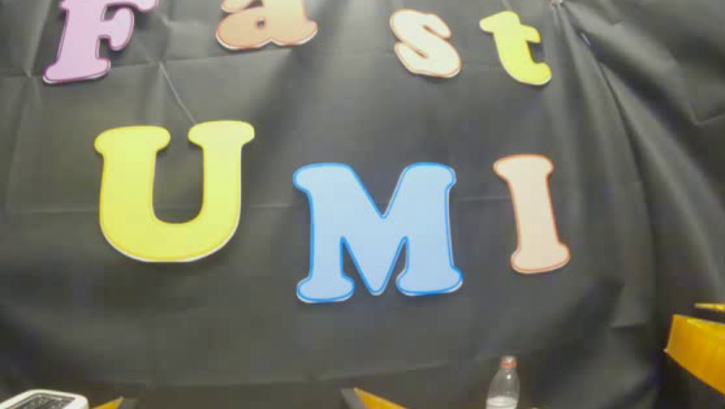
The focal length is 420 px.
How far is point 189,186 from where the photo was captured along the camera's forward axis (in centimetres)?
84.8

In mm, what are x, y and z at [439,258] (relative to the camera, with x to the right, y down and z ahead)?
(183, 138, 958)

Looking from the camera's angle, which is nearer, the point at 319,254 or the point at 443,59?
the point at 319,254

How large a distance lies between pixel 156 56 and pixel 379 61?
580 millimetres

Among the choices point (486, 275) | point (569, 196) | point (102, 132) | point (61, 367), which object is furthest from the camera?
point (569, 196)

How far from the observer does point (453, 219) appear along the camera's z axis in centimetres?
99.2

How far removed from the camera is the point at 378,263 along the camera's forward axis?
0.917 m

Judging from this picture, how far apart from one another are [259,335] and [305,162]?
44.4 cm

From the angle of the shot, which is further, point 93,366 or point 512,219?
point 512,219

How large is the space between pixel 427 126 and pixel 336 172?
0.948ft

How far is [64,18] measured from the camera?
2.809ft

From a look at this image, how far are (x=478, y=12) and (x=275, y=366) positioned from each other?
1.324 meters

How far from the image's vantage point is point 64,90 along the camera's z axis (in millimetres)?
806

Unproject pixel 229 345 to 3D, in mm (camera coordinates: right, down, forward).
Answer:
(-264, 338, 793)

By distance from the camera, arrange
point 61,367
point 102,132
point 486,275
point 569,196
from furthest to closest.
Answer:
point 569,196 > point 486,275 > point 102,132 > point 61,367

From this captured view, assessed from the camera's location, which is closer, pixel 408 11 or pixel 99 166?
pixel 99 166

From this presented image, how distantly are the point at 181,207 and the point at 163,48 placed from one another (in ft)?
1.609

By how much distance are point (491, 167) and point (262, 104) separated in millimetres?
605

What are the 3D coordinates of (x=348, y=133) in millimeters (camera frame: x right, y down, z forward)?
(-29, -189, 979)

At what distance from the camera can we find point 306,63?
39.39 inches

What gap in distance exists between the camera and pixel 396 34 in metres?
1.104

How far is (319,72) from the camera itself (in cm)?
100.3

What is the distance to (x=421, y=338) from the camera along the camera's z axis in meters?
0.905
